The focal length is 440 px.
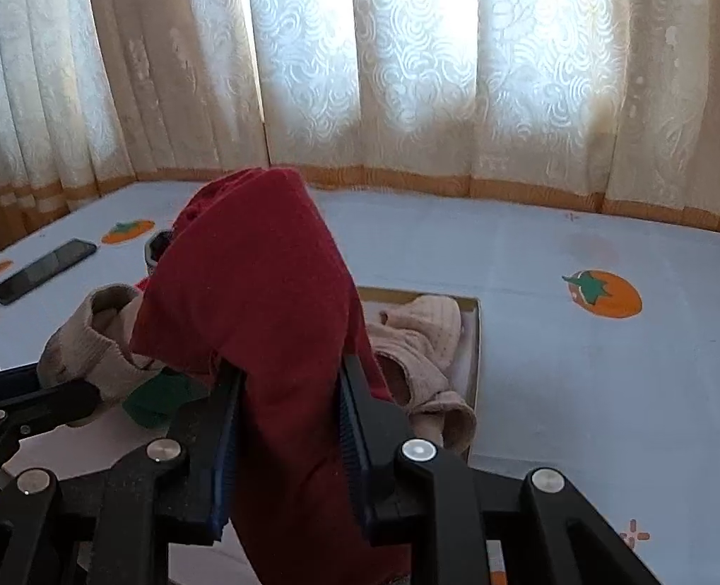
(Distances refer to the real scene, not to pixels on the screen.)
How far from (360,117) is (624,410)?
0.503 metres

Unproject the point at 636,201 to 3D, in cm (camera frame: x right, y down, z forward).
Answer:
(37.8, -10.8, 49.1)

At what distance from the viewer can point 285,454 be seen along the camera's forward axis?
4.06 inches

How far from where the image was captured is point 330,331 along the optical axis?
10.8 centimetres

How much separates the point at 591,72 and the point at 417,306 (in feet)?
1.316

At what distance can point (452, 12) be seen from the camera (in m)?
0.450

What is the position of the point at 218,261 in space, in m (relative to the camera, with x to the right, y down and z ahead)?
(-0.036, -0.008, 0.107)

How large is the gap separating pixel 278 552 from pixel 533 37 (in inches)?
21.79

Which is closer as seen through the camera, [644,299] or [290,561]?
[290,561]

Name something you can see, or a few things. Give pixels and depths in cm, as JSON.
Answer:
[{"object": "dark red underwear roll", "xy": [266, 332], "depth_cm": 10.5}]

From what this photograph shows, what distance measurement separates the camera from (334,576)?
4.35 inches

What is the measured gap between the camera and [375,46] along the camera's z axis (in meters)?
0.502

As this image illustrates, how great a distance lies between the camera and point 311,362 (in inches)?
4.12

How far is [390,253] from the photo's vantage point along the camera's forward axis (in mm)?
460

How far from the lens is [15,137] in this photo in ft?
2.442

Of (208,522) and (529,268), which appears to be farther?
(529,268)

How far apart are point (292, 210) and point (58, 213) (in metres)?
0.992

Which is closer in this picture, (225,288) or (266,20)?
(225,288)
